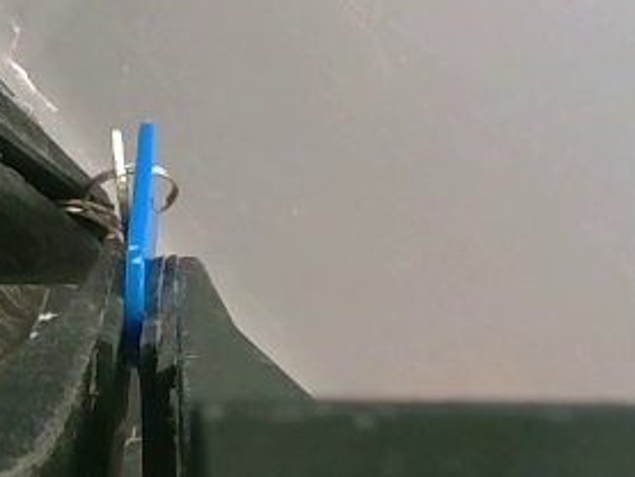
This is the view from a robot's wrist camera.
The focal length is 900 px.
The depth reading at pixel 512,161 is 0.709 m.
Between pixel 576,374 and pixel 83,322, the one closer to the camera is pixel 83,322.
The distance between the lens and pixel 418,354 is 0.798 m.
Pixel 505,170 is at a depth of 0.713 m.
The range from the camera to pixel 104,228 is 0.171 m.
